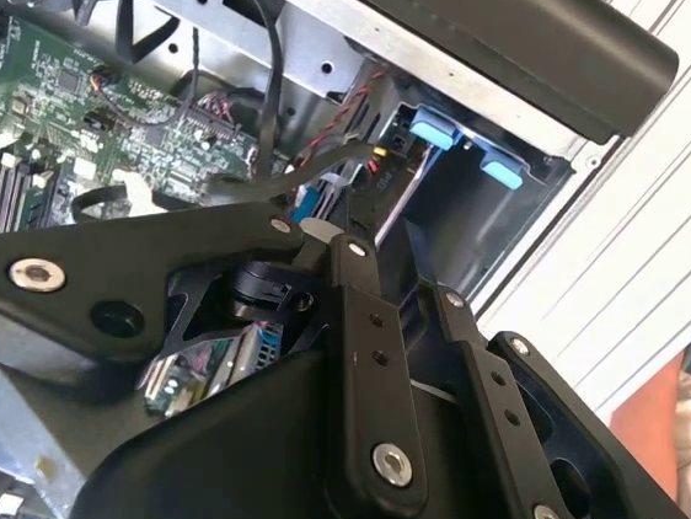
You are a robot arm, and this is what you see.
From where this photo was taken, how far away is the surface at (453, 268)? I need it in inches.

9.5 in.

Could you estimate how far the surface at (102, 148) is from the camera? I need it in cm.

32.4 cm.

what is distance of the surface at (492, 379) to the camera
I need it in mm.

92 mm.

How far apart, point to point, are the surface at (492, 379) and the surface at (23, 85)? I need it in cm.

34.1 cm.

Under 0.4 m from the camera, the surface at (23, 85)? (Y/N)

Y.

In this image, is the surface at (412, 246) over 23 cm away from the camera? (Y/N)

N.

